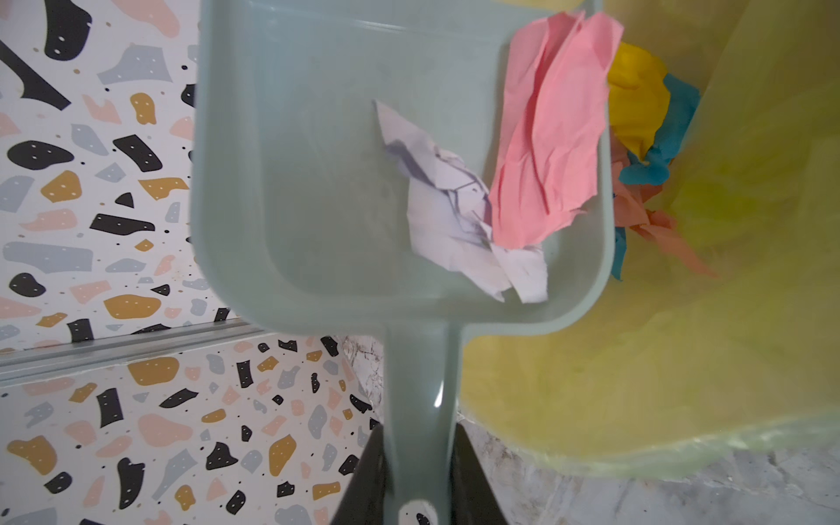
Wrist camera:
If the end effector should aim straight at the pink paper scrap seen at 550,136, what in-plane move is needed? (in inches) Roughly is fine. Count right and up as positive.
Answer:
(+2, +3)
After a 0.7 inches push forward along its pointing axis, is the end effector still shy of the pale green dustpan seen at 319,182? True or false?
Answer:
True.
Which way and how far, horizontally and vertically, to line the fingers up with the pale green dustpan seen at 319,182? (in inches) Roughly is fine. Count right and up as positive.
Answer:
(-1, +3)
How much more must the gripper move forward for its fingers to be level with the pink paper scrap seen at 550,136? (in inches) Roughly is fine.
Answer:
2
